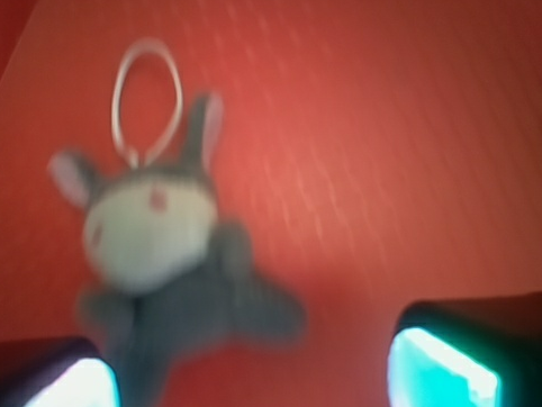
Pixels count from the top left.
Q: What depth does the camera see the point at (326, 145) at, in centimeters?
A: 13.8 centimeters.
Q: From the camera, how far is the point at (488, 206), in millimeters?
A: 139 millimeters.
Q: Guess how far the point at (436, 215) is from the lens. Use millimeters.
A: 138 millimeters.
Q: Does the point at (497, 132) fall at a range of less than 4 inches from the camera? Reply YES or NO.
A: NO.
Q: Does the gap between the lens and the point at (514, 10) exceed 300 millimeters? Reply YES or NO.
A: NO.
